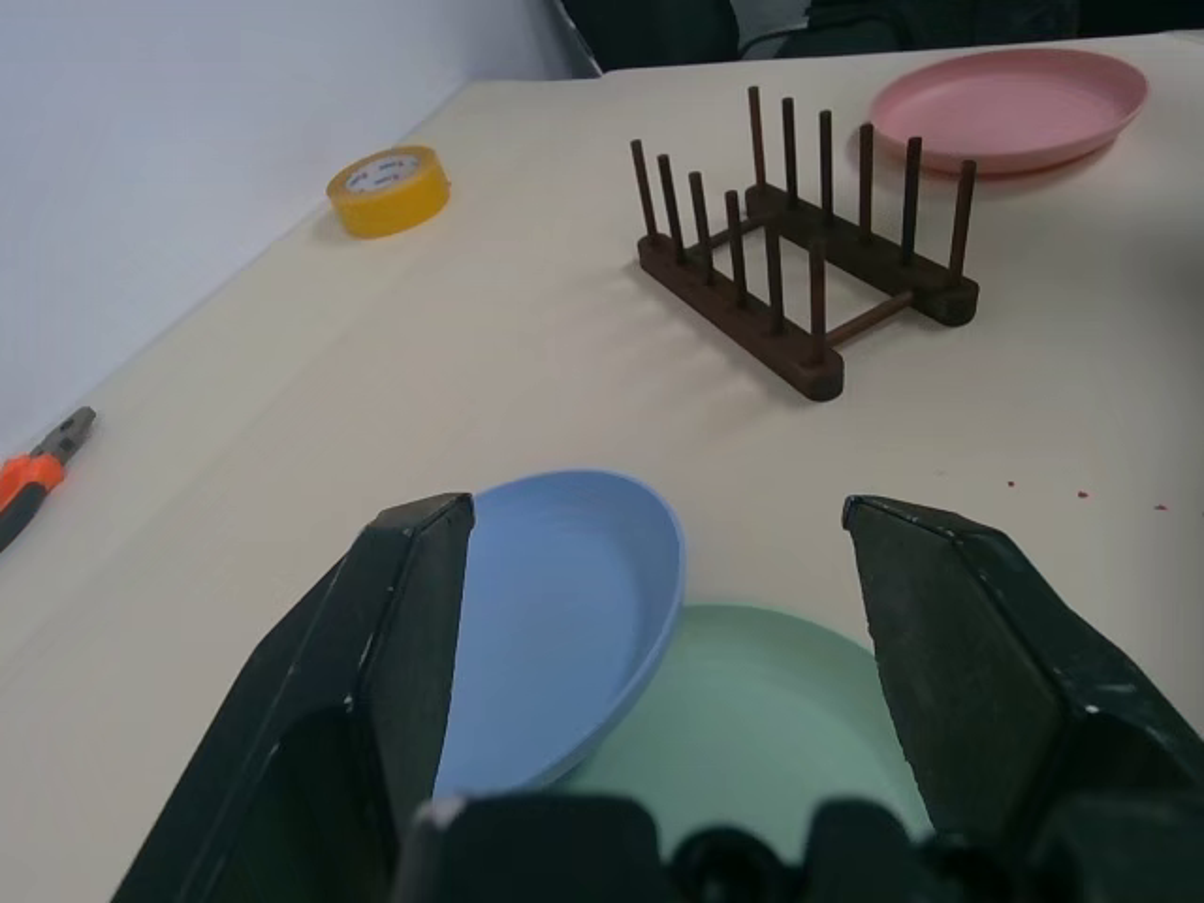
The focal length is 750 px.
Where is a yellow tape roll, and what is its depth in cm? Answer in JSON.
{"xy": [390, 189], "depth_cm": 65.6}
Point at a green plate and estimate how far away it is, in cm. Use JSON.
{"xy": [759, 723], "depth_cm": 27.8}
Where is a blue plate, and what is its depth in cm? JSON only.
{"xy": [574, 582], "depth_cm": 33.8}
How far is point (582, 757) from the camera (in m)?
0.274
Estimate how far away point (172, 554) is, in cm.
42.9
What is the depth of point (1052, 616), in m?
0.068
